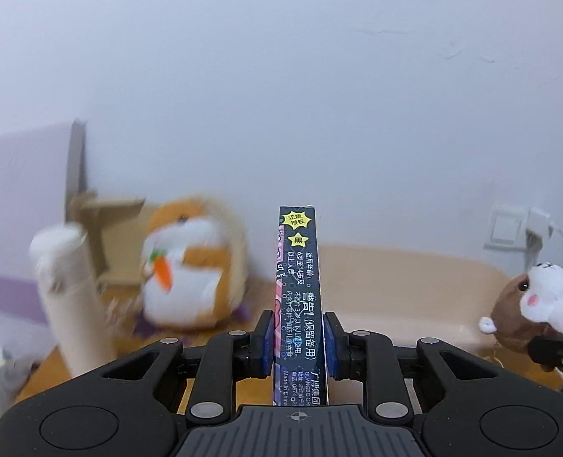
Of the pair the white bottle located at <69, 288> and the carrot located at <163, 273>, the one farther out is the carrot.
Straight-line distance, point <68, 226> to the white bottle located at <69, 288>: 2.6 inches.
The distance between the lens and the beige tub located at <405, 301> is 16.6 inches.
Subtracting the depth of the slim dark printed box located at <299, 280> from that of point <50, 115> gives 12.3 inches.
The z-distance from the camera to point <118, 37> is 16.4 inches.
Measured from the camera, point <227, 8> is 16.1 inches away.
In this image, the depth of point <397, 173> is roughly 19.5 inches.
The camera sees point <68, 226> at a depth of 10.3 inches.
